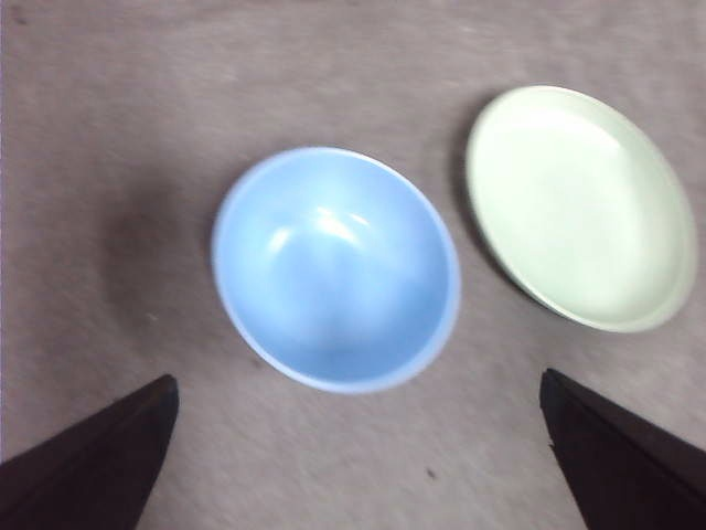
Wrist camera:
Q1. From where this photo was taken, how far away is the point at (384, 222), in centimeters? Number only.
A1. 32

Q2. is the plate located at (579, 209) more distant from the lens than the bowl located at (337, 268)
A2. yes

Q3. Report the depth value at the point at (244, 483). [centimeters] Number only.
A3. 27

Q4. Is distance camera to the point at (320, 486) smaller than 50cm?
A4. yes

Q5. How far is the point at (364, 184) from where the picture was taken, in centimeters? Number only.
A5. 31

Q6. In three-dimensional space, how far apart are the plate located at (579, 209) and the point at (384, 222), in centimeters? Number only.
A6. 18

